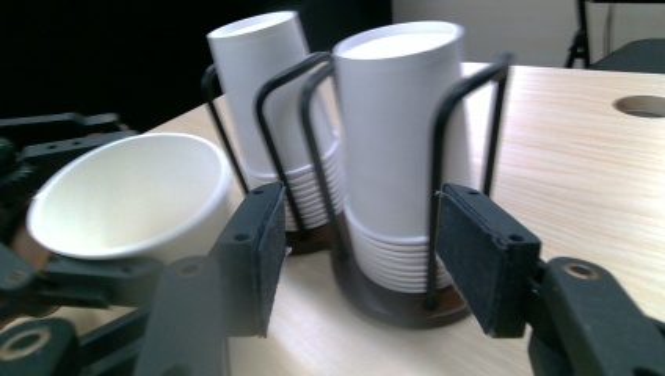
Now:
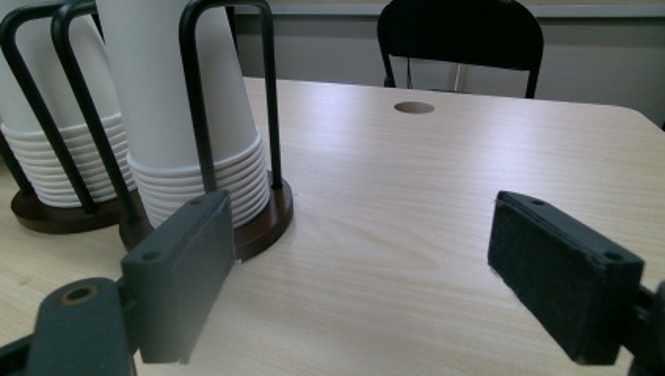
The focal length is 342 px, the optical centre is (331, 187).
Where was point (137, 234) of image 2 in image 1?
[345, 271]
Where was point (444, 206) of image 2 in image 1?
out of view
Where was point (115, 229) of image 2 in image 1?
[326, 259]
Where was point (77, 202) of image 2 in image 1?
[293, 229]
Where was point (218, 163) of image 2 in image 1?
hidden
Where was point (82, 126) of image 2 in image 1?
[305, 167]
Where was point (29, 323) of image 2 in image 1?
[276, 346]
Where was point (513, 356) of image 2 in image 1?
out of view
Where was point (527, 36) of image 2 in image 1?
out of view
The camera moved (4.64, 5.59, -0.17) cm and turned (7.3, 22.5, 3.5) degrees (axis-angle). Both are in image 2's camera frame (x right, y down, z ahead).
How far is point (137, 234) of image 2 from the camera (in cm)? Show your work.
Same point in image 1: (345, 271)
Lens distortion: small
With the camera's turn undone = (345, 271) rotated by (-7.3, -22.5, -3.5) degrees = (210, 330)
Parallax in y = 330 - 234 = 96 px
Pixels from centre = 330 - 187 = 143 px
Depth = (focal length * move down - pixels from centre * move ahead) / parallax = (342 * 5.59 - 143 * (-0.17)) / 96 = (1911.78 - (-24.31)) / 96 = 1936.09 / 96 = 20.2 cm
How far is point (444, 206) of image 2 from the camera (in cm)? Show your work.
Same point in image 1: out of view, so can't triangulate
Estimated depth ≈ 23.8 cm
